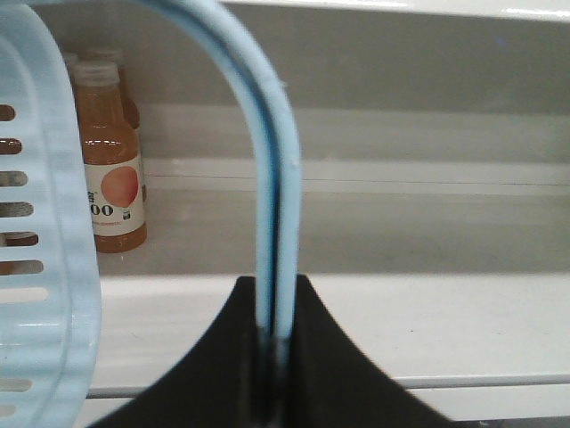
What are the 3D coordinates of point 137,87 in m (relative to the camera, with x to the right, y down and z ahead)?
(-0.181, -0.139, 0.571)

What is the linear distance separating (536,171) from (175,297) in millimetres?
545

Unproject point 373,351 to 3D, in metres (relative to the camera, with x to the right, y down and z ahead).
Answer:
(0.082, 0.136, 0.387)

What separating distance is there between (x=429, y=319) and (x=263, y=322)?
1.207ft

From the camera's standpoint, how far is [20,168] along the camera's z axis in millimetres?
211

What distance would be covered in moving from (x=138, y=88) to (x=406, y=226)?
1.289ft

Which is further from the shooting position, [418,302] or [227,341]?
[418,302]

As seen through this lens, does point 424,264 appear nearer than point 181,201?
Yes

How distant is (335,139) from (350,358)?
572 millimetres

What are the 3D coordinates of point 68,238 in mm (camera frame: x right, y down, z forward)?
(-105, 21, 222)

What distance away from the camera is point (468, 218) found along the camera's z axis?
0.609 m

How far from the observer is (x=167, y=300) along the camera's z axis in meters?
0.434

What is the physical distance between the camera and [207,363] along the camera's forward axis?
2.91 inches

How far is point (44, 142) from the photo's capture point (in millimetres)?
209

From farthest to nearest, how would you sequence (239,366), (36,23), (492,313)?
(492,313) → (36,23) → (239,366)

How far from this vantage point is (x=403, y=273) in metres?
0.491

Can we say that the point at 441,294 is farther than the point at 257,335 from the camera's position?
Yes

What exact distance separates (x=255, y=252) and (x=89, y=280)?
0.979 feet

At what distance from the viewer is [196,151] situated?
24.79 inches

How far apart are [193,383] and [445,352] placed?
36.9 centimetres

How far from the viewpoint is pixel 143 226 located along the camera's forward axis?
20.51 inches

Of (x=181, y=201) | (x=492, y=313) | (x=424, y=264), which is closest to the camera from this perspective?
(x=492, y=313)

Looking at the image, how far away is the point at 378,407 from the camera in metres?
0.062
